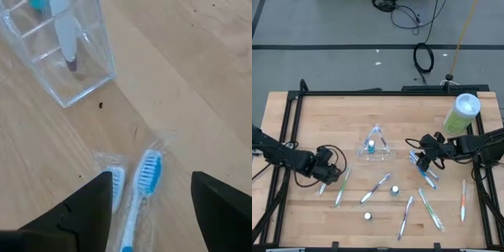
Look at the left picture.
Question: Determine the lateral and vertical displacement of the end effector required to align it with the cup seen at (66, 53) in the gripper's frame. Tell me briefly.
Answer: About 2.3 inches to the left and 2.0 inches up.

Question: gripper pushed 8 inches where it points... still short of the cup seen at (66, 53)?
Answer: Nope

